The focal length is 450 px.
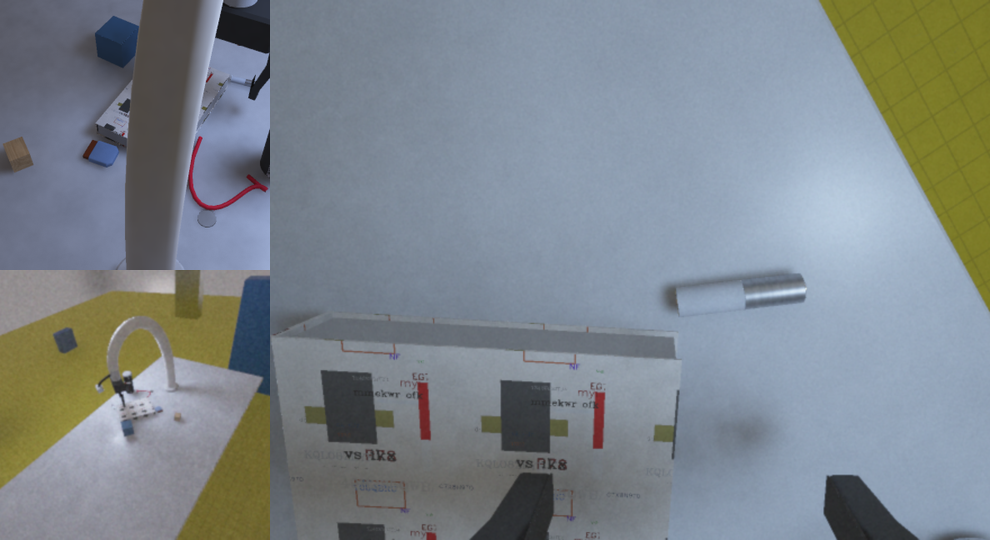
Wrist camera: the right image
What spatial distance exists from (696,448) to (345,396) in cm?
12.2

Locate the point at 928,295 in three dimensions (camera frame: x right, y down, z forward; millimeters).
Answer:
(109, 9, 154)

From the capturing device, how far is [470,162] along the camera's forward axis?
155 millimetres

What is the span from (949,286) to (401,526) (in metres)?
0.210

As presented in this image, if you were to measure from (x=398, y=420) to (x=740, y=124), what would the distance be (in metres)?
0.147

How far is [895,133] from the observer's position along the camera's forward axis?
717 mm

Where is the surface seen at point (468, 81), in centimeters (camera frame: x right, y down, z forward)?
(-5.2, -6.1, 14.9)

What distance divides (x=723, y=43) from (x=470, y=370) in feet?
0.431

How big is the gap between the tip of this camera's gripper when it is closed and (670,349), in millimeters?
45

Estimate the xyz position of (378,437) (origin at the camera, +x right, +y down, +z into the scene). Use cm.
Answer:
(-8.1, 5.4, 15.1)

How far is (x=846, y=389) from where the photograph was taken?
164 millimetres

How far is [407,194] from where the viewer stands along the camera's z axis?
15.9cm

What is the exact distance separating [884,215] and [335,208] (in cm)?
19.0

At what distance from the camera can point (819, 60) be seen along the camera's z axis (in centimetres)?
14.0

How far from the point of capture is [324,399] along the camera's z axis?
0.488 feet

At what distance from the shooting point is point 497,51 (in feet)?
0.481

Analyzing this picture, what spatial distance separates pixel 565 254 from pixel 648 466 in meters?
0.077

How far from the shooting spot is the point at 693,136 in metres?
0.148

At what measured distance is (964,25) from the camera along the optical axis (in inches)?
26.57
